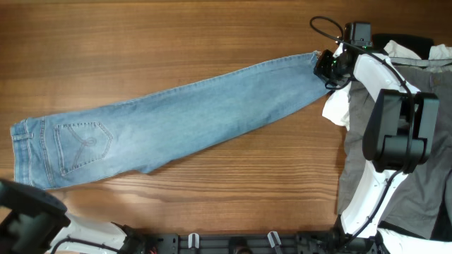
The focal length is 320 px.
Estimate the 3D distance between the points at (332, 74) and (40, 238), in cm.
74.5
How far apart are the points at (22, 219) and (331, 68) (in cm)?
75.2
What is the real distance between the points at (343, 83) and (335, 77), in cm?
4.7
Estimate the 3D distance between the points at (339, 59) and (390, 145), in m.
0.36
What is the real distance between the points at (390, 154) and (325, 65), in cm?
40.5
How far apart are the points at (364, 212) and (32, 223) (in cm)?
57.4
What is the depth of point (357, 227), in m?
0.66
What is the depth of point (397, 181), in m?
0.58
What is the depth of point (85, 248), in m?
0.57
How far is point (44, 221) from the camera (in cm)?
46.4
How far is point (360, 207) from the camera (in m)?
0.63
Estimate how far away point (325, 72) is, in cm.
88.1
